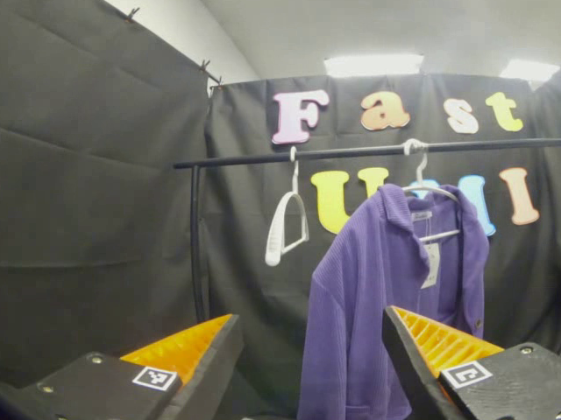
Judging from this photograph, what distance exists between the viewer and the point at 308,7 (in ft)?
5.911

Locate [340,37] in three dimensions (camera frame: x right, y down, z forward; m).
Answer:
(0.585, -1.970, 2.279)

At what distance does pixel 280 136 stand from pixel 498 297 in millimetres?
1295

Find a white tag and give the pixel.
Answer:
[433, 265]

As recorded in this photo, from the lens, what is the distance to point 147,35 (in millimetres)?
891

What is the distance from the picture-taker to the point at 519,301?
2.717ft

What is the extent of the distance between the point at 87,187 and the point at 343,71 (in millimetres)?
3014

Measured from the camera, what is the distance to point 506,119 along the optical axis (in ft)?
3.333

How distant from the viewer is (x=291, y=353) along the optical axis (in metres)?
1.044

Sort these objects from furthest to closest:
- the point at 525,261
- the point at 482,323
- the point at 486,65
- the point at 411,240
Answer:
the point at 486,65 > the point at 525,261 > the point at 482,323 > the point at 411,240

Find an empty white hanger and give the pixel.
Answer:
[287,227]

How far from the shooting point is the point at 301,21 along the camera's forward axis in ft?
6.646

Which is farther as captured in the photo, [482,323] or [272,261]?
[482,323]

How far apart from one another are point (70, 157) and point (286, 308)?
99.4cm

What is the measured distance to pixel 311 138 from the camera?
4.122 ft

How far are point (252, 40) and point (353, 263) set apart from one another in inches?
113.43

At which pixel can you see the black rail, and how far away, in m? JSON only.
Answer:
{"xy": [387, 151], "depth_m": 0.470}

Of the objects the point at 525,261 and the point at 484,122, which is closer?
the point at 525,261

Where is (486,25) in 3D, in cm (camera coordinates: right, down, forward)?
(201.7, -197.3, 158.8)

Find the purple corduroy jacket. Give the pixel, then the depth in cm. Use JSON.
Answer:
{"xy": [369, 308], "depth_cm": 34.0}

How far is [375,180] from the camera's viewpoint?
114.2cm
